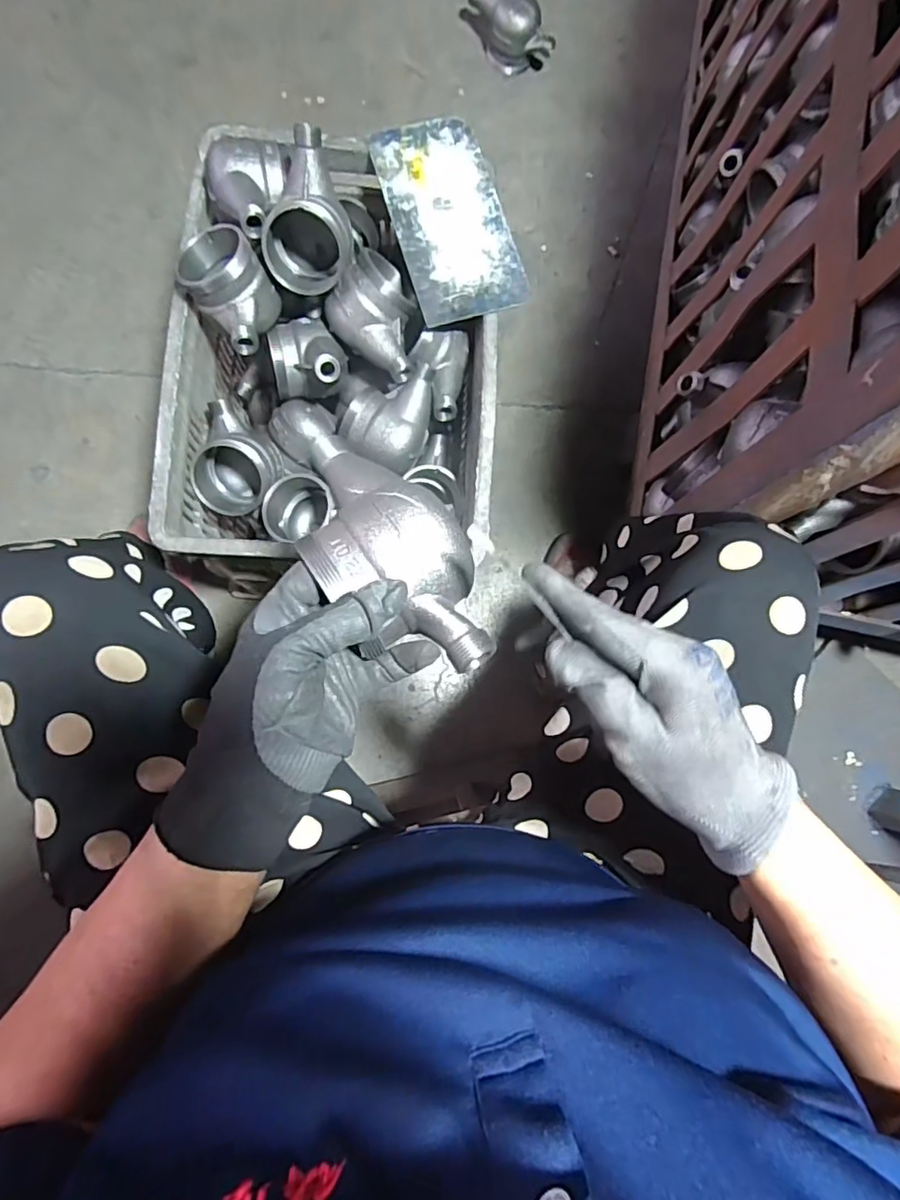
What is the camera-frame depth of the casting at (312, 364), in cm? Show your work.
Opposite edges: (307, 318), (307, 399)
Physical span across the view ≈ 9.2 cm
Span in pixels = 399 - 318 = 81 px
Focal length ≈ 580 px
Distance from the camera = focal length × physical span / span in pixels = 580 × 9.2 / 81 = 65.9 cm
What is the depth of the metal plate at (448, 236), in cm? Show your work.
Opposite edges: (419, 122), (484, 316)
Physical span across the view ≈ 23.1 cm
Span in pixels = √((484 - 419)² + (316 - 122)²) = 205 px
Distance from the camera = focal length × physical span / span in pixels = 580 × 23.1 / 205 = 65.4 cm
